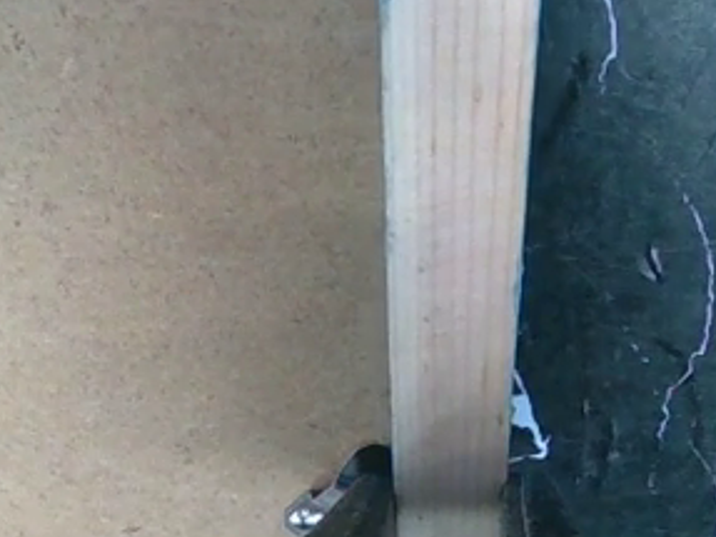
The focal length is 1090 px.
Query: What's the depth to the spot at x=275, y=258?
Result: I'd say 5 inches.
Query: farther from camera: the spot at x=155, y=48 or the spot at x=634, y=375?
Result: The spot at x=634, y=375 lies farther out.
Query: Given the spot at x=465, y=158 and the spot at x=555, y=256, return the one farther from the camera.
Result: The spot at x=555, y=256 is further.
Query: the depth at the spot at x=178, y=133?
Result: I'd estimate 5 inches.
